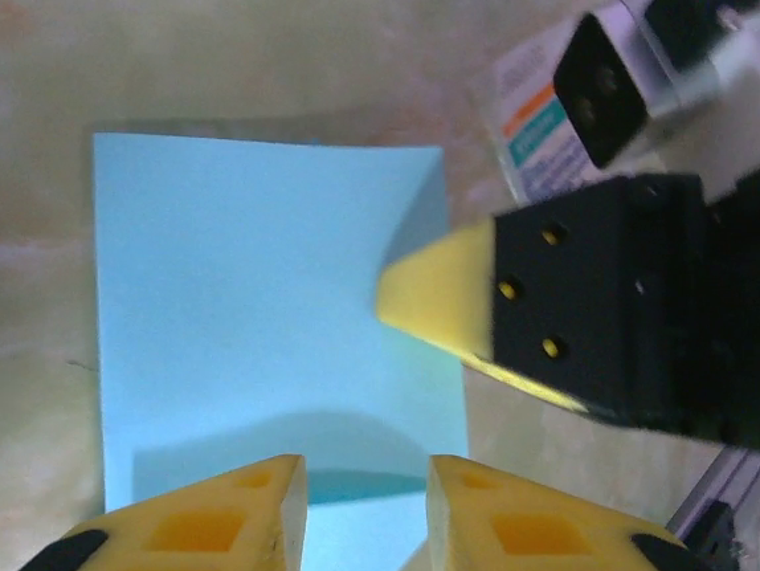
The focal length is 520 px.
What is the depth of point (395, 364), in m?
0.156
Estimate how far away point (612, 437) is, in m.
0.307
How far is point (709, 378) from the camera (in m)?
0.116
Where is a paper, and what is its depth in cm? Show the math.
Location: (244, 252)
Endpoints: (101, 372), (457, 362)
Apparent size = √((457 − 101)² + (372 − 362)²) = 356 px
True size ≈ 10.2 cm
Depth = focal length × true size ÷ apparent size = 520 × 10.2 ÷ 356 = 14.9 cm
